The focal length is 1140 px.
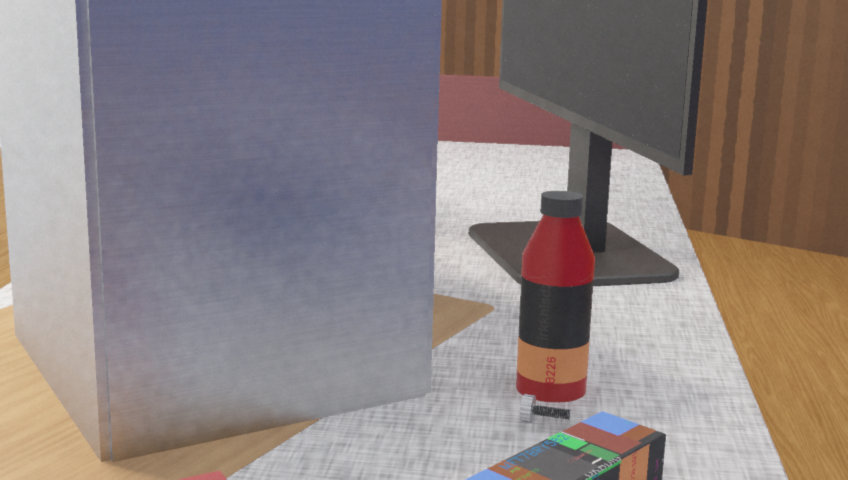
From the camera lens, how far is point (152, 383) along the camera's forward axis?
0.717 meters

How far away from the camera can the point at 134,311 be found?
699 mm

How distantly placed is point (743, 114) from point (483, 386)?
3.609 meters

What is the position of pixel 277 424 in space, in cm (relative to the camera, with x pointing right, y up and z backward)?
(-9.9, -12.5, -77.1)

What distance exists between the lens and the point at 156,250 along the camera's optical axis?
0.697m

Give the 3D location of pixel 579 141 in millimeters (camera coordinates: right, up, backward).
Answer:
(160, 101, -1170)

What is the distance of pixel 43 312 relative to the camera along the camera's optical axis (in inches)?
32.21

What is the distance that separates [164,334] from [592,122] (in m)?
0.542

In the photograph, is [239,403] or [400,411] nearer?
[239,403]

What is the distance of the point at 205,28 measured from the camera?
679 mm

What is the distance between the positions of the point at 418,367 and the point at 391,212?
120mm

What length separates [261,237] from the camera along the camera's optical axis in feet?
2.397

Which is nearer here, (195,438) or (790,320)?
(195,438)

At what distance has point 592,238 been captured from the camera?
3.844ft

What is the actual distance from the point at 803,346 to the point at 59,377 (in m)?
2.757

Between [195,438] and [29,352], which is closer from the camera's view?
[195,438]

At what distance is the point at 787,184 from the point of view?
13.720 ft
